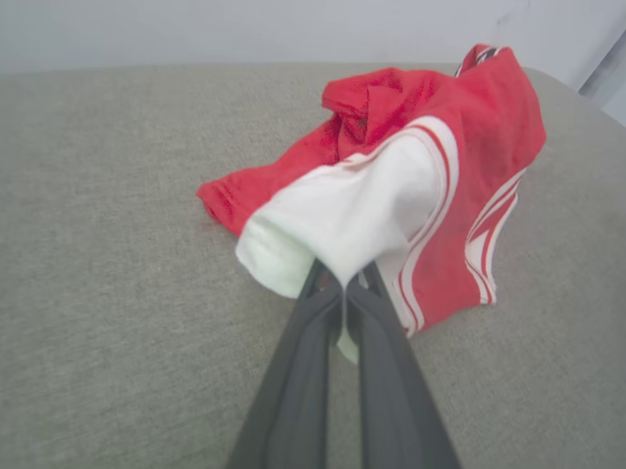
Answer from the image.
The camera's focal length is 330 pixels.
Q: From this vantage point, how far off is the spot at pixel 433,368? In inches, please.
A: 6.8 inches from the camera.
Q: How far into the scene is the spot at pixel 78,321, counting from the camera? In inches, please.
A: Its depth is about 6.5 inches.
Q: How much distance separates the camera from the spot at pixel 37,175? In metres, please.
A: Somewhere near 0.213 metres.
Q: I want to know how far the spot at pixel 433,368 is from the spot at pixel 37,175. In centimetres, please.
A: I get 25.6 centimetres.
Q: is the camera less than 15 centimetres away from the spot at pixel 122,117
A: No
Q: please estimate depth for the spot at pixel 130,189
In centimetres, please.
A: 21.3 centimetres.
